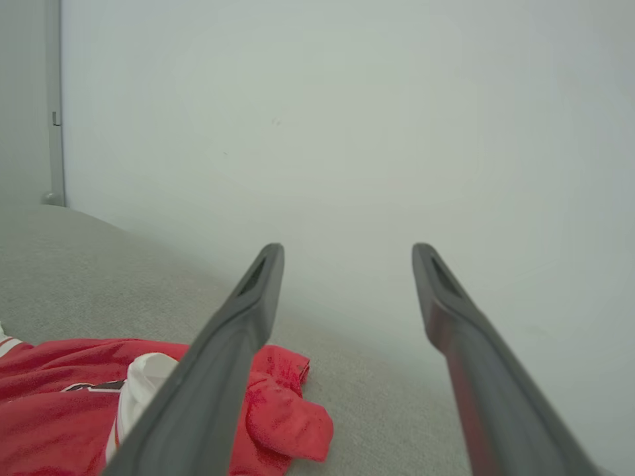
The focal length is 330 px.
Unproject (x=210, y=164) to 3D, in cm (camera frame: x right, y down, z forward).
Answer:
(-22.7, -15.7, 70.0)

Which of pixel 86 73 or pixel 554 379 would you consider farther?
pixel 86 73

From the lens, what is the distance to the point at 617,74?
14.95 inches

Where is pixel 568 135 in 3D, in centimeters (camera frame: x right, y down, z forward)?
(35.5, -14.6, 42.0)

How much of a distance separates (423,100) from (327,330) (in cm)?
46.9

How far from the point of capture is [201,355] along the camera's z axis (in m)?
0.07

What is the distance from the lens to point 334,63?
21.22 inches

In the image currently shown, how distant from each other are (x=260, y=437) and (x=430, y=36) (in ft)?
1.82

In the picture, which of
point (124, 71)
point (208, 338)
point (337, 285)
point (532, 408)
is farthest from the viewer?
point (124, 71)

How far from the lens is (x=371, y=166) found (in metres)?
0.55

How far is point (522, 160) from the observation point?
451mm

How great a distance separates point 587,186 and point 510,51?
0.22m

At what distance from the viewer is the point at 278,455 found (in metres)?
0.26

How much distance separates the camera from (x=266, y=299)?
0.296ft

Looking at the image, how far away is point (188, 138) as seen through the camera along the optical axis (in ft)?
2.33

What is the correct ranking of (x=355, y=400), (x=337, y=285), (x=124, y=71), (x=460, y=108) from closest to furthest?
(x=355, y=400) < (x=460, y=108) < (x=337, y=285) < (x=124, y=71)

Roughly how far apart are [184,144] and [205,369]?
0.74m

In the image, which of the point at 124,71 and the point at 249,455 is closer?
the point at 249,455

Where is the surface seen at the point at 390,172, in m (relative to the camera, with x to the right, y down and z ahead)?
(0.124, -0.113, 0.539)

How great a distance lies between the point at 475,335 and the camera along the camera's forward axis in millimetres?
70

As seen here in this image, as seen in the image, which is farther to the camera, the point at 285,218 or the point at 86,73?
the point at 86,73

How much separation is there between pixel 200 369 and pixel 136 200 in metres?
0.88

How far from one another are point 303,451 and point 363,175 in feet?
1.39
